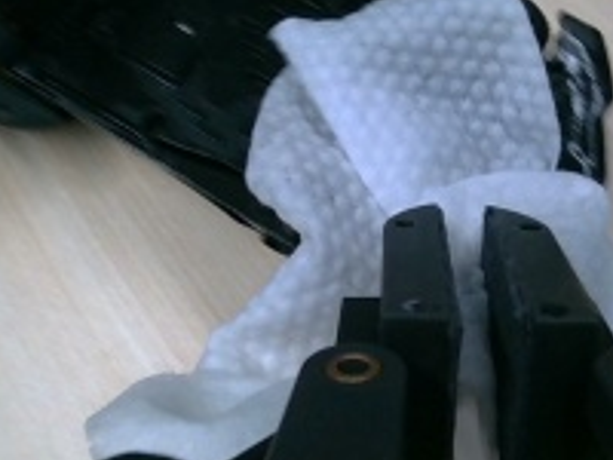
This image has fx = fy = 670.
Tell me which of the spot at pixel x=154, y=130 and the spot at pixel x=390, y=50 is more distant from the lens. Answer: the spot at pixel x=154, y=130
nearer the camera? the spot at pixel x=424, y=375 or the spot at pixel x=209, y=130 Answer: the spot at pixel x=424, y=375
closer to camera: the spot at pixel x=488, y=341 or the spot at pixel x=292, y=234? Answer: the spot at pixel x=488, y=341
